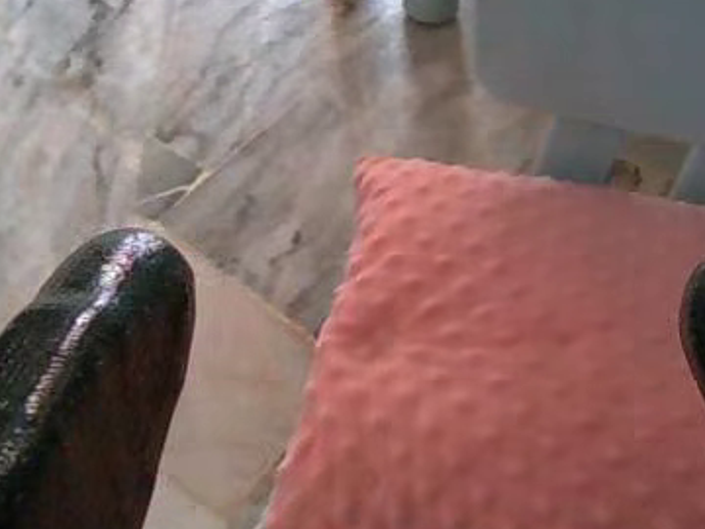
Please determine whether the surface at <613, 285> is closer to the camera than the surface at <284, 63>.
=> Yes
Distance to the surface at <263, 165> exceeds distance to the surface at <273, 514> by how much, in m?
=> ~0.634 m
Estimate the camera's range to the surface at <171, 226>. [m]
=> ~1.002 m
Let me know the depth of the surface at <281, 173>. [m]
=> ~1.047 m
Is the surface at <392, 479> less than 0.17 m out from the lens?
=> No
